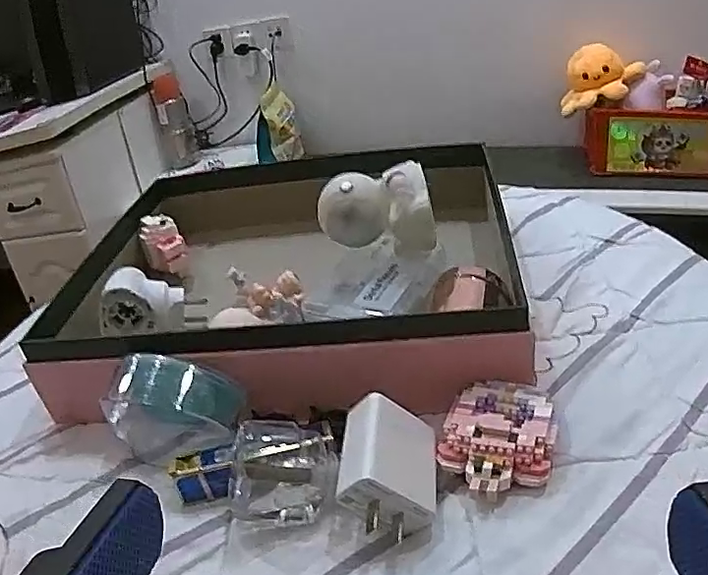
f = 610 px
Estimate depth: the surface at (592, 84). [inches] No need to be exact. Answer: Roughly 47 inches.
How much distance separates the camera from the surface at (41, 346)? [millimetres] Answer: Maybe 307 millimetres.
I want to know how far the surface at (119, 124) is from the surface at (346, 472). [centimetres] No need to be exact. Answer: Just about 136 centimetres.
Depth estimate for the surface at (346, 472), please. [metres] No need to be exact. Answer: It's roughly 0.24 metres from the lens.
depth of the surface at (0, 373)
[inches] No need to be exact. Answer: It's about 15 inches away.
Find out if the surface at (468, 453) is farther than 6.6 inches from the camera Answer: yes
